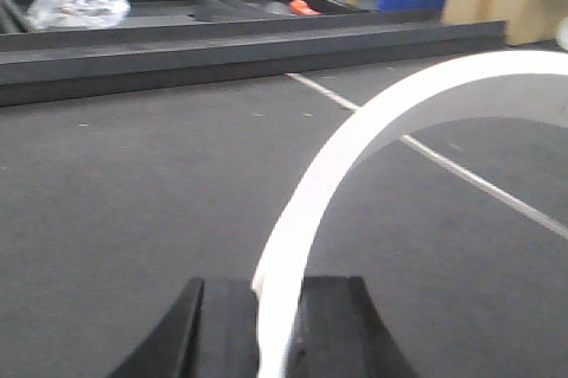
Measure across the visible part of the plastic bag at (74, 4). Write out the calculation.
Actual size ≈ 26.4 cm
Endpoints: (31, 5), (128, 3)
Size in the image = sqrt((128 - 31)^2 + (5 - 3)^2) = 97 px
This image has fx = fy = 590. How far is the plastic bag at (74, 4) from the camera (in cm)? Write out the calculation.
Distance = focal length * actual size / size in the image = 590 * 26.4 / 97 = 160.6 cm
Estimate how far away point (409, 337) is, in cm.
61.2
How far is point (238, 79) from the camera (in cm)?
125.5
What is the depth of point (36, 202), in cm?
76.5
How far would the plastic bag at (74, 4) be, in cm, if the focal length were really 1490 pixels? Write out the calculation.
Distance = focal length * actual size / size in the image = 1490 * 26.4 / 97 = 405.5 cm
